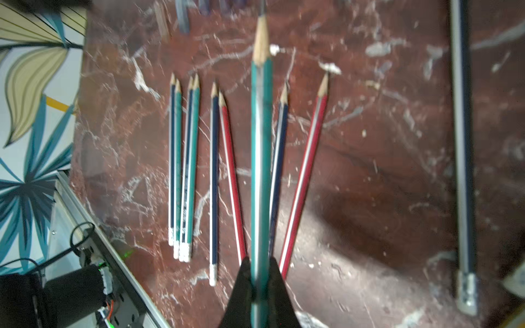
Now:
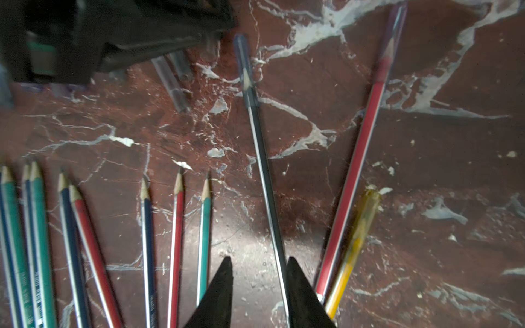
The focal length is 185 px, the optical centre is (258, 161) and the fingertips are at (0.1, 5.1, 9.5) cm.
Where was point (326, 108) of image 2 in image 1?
out of view
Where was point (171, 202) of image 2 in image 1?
[309, 110]
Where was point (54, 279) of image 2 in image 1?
[196, 174]
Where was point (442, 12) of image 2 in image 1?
out of view
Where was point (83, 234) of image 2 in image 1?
[224, 137]
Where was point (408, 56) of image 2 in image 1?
out of view
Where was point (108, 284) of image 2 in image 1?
[236, 186]
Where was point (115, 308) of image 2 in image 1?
[239, 209]
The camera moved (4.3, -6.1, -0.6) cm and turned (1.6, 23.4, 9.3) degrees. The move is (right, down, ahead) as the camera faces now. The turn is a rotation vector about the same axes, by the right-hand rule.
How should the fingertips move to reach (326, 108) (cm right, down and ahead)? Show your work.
Match in image 1: out of view, so can't triangulate
Depth by eye ≈ 12.7 cm
Right of the camera ≈ 4.7 cm
Down from the camera ≈ -3.4 cm
Offset = (right, down, depth) - fingertips = (4.7, -3.4, 12.7) - (0.1, 5.1, 9.5) = (4.6, -8.5, 3.2) cm
If I closed now, would that point be between the fingertips? no
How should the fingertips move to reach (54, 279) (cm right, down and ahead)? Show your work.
Match in image 1: (196, 174)
Lens distortion: small, but non-square pixels can throw off triangulation
Depth by eye ≈ 16.0 cm
Right of the camera ≈ -17.7 cm
Down from the camera ≈ 9.6 cm
Offset = (right, down, depth) - fingertips = (-17.7, 9.6, 16.0) - (0.1, 5.1, 9.5) = (-17.8, 4.5, 6.5) cm
If I closed now, would that point be between the fingertips? no
